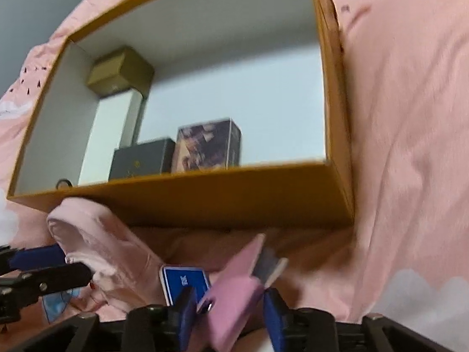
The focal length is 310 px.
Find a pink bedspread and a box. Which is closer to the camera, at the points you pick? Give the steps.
Pink bedspread: pixel (457, 45), depth ≈ 13.0 cm
Box: pixel (211, 145), depth ≈ 26.6 cm
Comparison: 13.0 < 26.6
Closer to the camera: pink bedspread
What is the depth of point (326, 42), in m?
0.151
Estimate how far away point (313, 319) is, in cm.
9.3
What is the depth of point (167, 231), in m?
0.278
